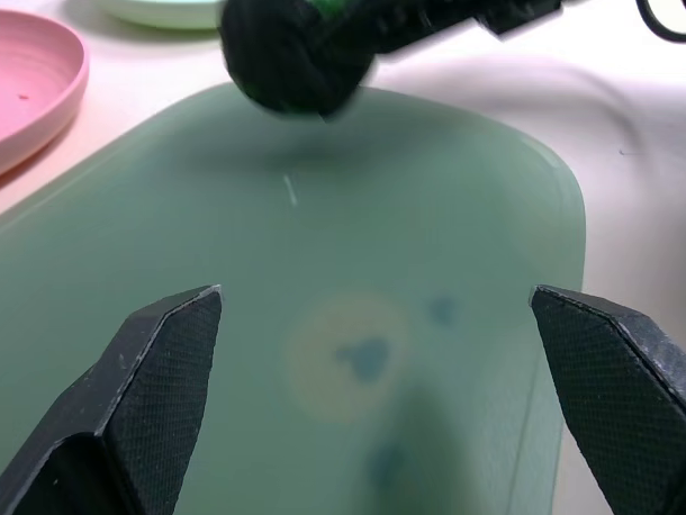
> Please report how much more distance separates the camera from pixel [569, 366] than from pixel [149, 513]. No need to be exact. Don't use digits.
One inch
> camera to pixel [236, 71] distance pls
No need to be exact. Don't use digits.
Seven inches
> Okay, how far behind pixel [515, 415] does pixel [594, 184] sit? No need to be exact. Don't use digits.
Three inches
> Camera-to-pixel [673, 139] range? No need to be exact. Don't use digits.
Ten inches
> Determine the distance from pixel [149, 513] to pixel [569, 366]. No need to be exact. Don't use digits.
Three inches
